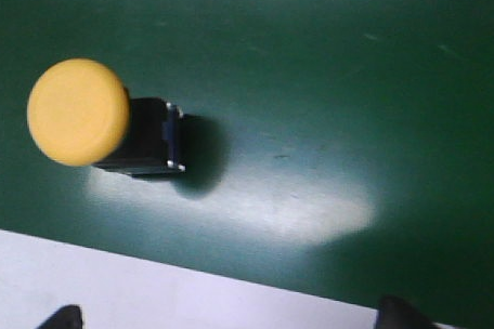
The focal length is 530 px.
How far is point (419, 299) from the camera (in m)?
0.227
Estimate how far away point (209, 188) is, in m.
0.253
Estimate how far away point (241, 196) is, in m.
0.249
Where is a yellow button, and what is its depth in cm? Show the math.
Location: (79, 110)
Opposite edges: (78, 58), (78, 165)
Size in the image = 165 - 58 = 107 px
Real size: about 3.6 cm
Distance from the camera = focal length * real size / size in the image = 530 * 3.6 / 107 = 17.8 cm
